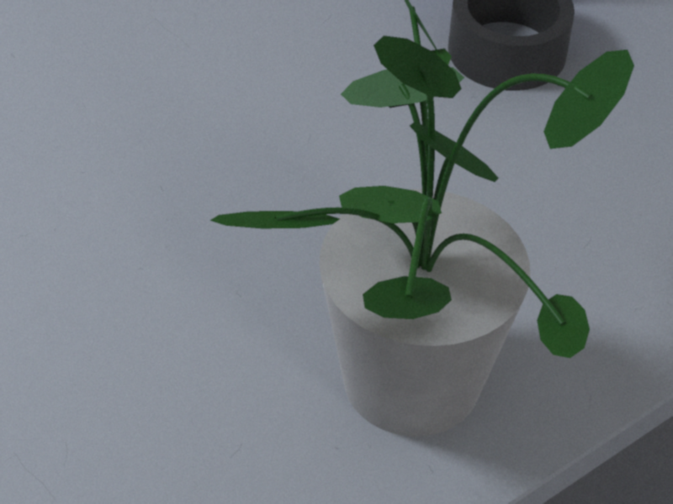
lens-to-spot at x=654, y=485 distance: 179.7cm
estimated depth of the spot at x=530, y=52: 130.2cm
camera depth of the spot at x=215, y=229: 121.4cm
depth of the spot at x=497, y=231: 105.6cm
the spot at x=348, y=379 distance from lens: 107.8cm
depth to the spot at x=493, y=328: 100.0cm
